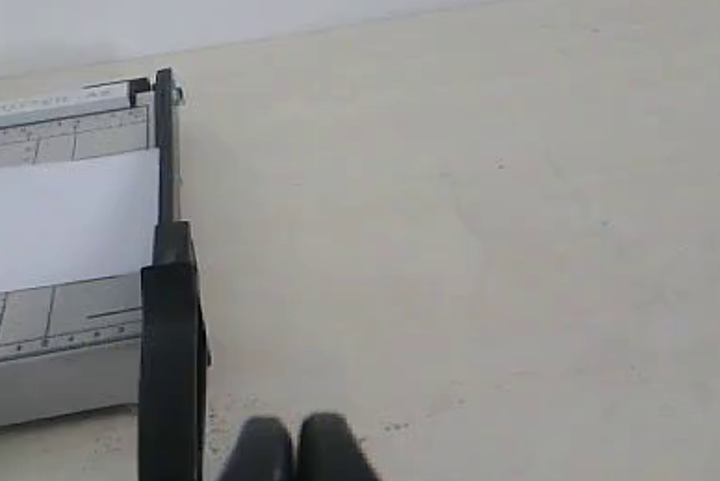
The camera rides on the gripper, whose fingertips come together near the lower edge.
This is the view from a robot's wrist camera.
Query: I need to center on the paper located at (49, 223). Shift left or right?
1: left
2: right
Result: 1
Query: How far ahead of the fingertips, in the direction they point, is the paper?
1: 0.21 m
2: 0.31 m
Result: 2
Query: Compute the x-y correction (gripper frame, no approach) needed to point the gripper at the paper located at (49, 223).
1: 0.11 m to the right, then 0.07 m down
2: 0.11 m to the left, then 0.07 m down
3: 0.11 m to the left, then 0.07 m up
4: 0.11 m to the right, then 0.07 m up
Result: 2
